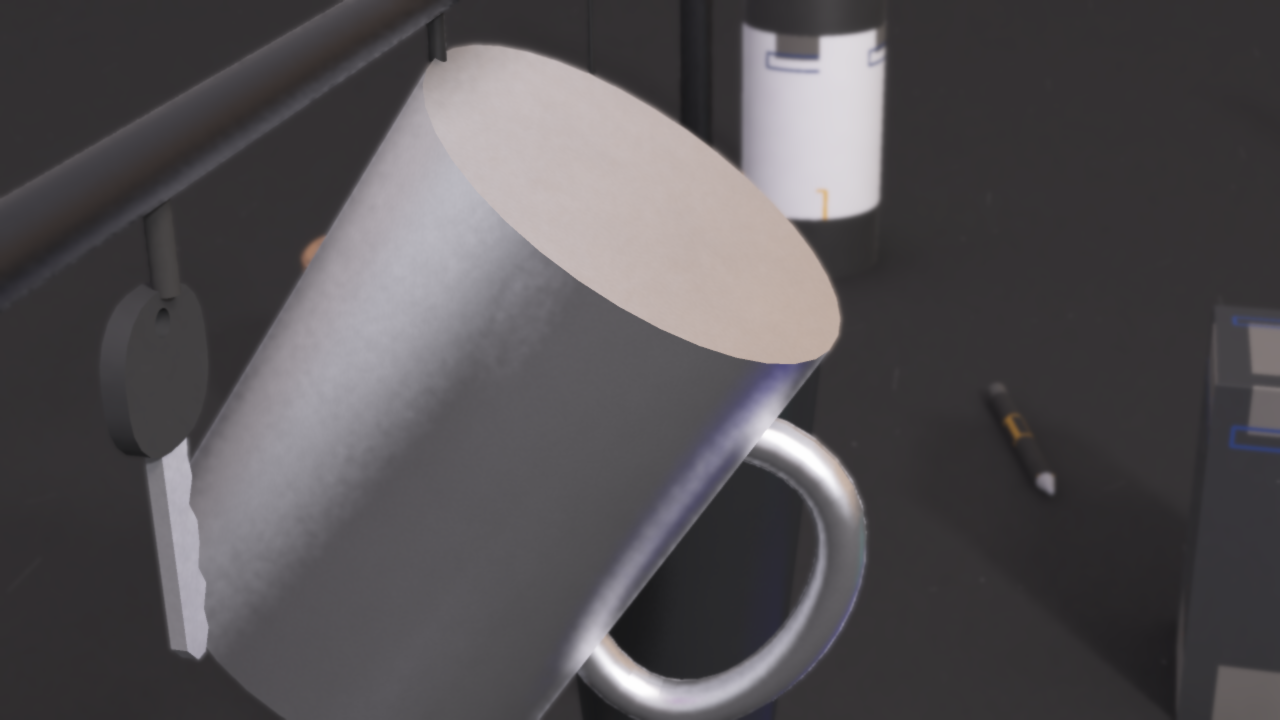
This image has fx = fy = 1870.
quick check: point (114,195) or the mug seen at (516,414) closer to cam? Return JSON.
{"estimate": "point (114,195)"}
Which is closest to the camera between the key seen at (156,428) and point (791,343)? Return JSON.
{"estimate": "key seen at (156,428)"}
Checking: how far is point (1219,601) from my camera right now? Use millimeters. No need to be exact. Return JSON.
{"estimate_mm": 702}
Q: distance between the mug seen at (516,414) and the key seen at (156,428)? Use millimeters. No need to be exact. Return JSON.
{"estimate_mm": 82}
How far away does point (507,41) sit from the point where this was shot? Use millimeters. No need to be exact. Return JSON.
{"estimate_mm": 1790}
